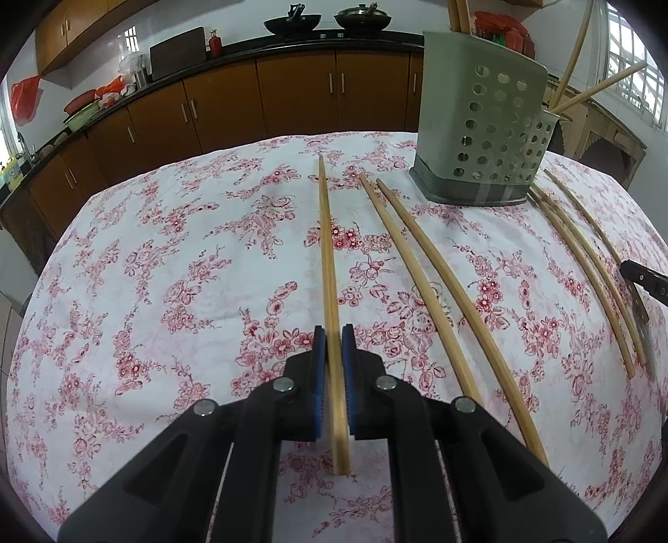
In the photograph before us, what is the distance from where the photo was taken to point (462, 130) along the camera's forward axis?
0.15m

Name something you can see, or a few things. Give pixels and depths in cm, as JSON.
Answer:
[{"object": "long bamboo chopstick", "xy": [327, 251], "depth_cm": 16.5}, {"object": "green perforated utensil holder", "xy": [480, 138], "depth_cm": 15.5}]

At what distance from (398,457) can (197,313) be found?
0.459 feet

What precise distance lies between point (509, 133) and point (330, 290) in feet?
0.61

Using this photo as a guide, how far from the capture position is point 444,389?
0.11 metres

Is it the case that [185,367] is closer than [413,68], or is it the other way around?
[185,367]

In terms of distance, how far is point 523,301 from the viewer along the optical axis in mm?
139

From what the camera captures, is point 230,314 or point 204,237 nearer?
point 230,314

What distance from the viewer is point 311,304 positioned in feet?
0.48

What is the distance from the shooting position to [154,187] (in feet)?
0.83

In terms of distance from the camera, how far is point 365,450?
9.6 cm

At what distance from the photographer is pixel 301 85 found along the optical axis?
39.89 inches

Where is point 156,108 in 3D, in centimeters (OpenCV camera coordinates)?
(-93.9, -87.1, 90.3)

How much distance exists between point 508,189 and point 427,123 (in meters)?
0.10

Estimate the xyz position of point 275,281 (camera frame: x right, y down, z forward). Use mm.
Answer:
(-36, 5, 158)

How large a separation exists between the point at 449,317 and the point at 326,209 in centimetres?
12.0

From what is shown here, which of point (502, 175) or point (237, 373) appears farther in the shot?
point (502, 175)

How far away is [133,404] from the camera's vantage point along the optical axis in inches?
4.04
